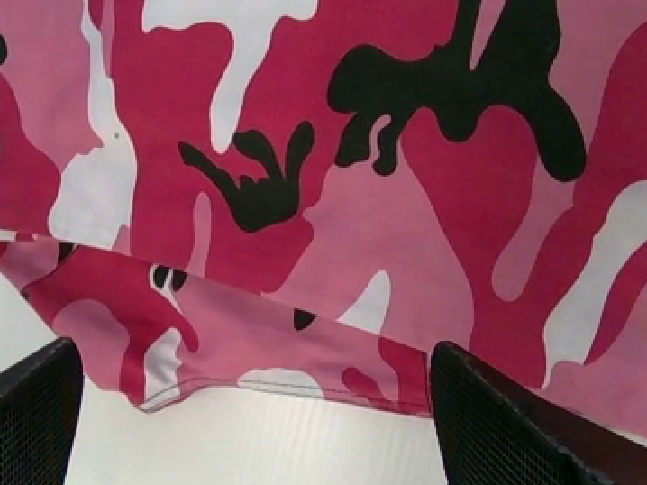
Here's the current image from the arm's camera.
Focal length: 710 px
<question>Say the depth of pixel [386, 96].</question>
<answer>About 300 mm</answer>
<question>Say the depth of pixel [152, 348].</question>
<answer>About 393 mm</answer>
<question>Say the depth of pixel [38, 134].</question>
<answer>About 427 mm</answer>
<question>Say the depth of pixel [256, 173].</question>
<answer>About 345 mm</answer>
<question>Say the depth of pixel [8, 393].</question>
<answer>About 103 mm</answer>
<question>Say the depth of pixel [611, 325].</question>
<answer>About 269 mm</answer>
